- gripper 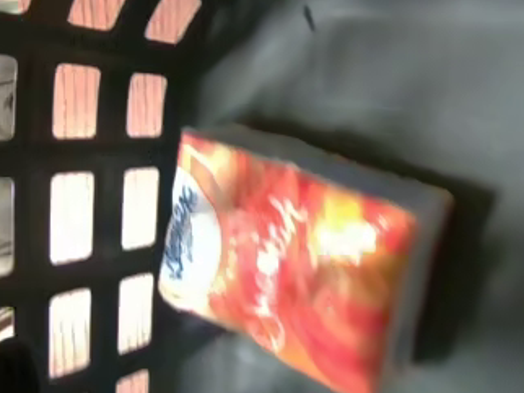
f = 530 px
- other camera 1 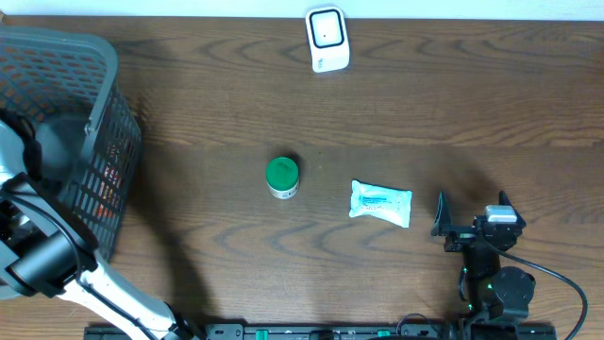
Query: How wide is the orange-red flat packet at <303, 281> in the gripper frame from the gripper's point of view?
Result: 70mm
